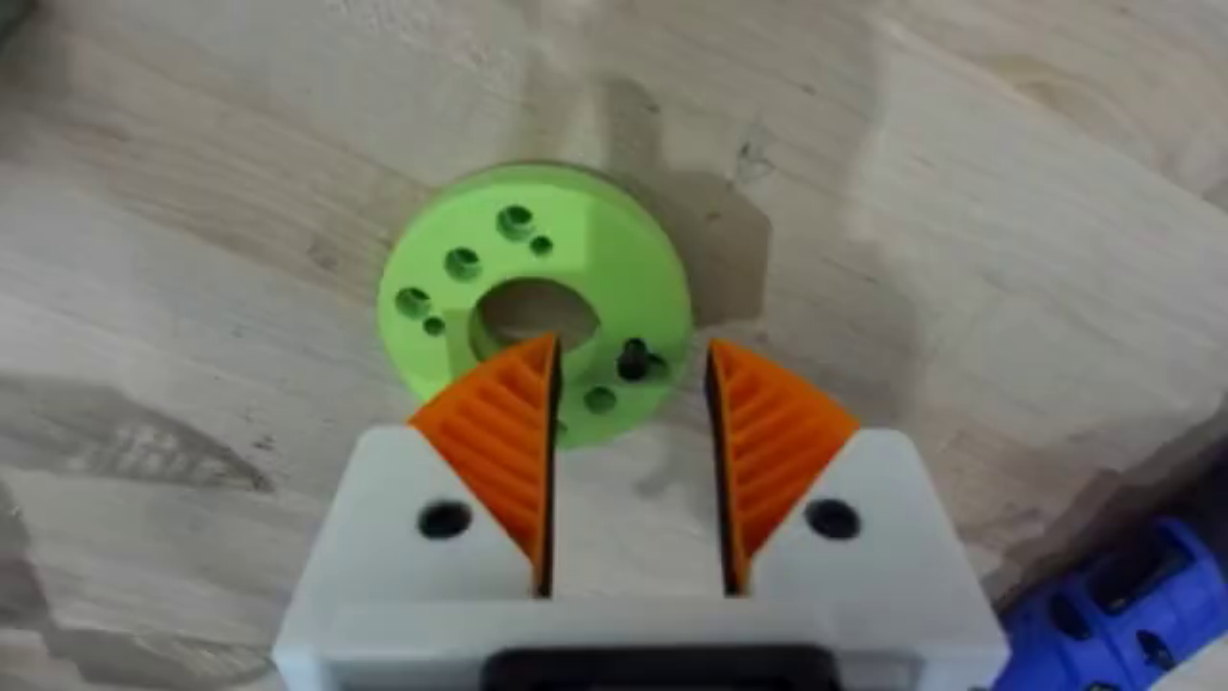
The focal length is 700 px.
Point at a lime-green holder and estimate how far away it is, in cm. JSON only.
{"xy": [616, 269], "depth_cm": 18.7}
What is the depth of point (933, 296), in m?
0.21
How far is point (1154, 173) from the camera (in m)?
0.19
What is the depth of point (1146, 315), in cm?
21.7
